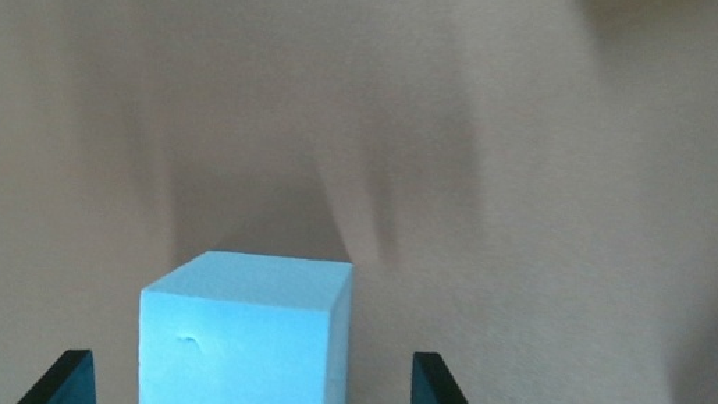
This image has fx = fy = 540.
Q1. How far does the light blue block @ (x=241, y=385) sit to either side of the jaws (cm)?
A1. left by 0.3

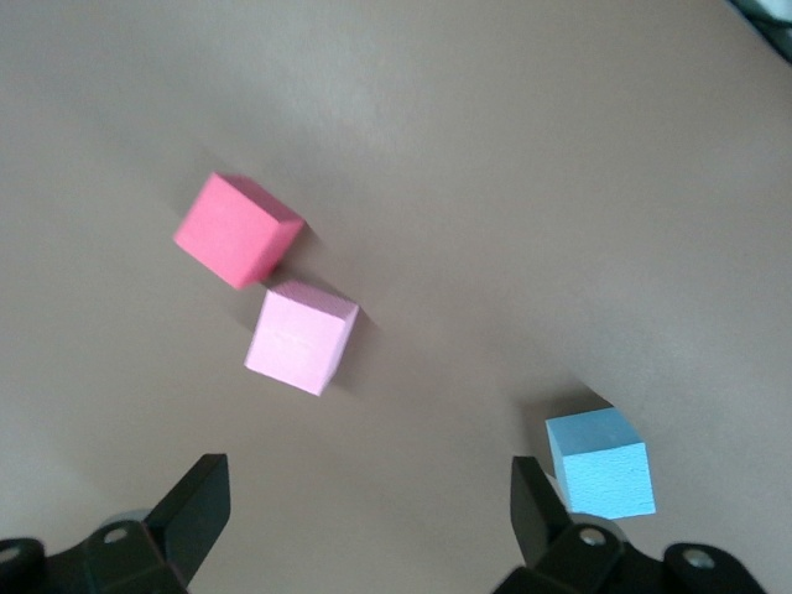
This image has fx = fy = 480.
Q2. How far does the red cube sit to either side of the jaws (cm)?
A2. left by 10.6

